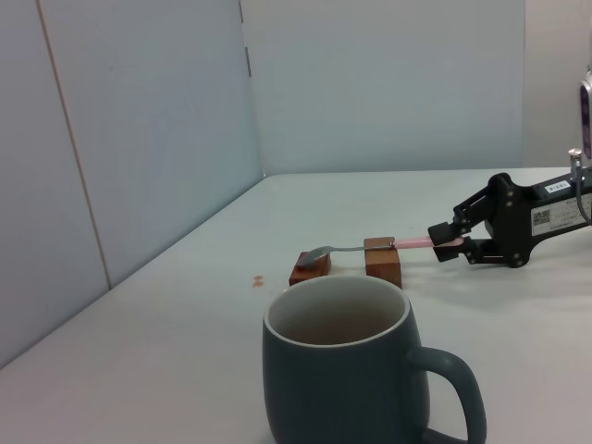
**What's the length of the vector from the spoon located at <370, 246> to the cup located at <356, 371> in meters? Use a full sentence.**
Measured in 3D, the distance from the spoon located at <370, 246> to the cup located at <356, 371> is 0.265 m.

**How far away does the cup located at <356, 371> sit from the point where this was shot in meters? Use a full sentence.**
The depth at the cup located at <356, 371> is 0.272 m.

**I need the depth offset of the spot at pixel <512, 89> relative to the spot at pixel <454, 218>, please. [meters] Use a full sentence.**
Relative to the camera, the spot at pixel <512, 89> is deeper than the spot at pixel <454, 218> by 0.293 m.

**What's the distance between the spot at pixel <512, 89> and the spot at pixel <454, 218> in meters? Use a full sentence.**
The spot at pixel <512, 89> and the spot at pixel <454, 218> sit about 0.385 m from each other.

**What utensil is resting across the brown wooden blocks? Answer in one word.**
Spoon

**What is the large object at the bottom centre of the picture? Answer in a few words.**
A dark mug with a handle

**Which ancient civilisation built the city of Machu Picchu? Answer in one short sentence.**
The Inca civilisation built Machu Picchu.

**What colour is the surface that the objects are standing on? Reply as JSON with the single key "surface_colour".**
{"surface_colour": "white"}

